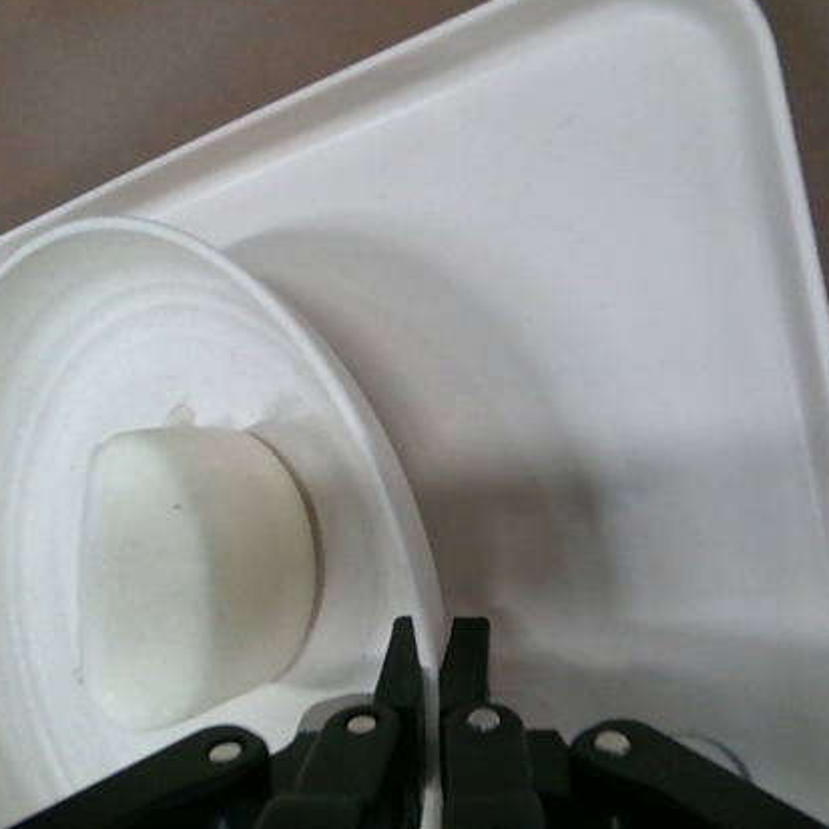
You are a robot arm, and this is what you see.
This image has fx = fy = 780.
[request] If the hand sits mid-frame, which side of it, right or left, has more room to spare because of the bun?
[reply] Right
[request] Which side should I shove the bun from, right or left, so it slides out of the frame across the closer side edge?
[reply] Right
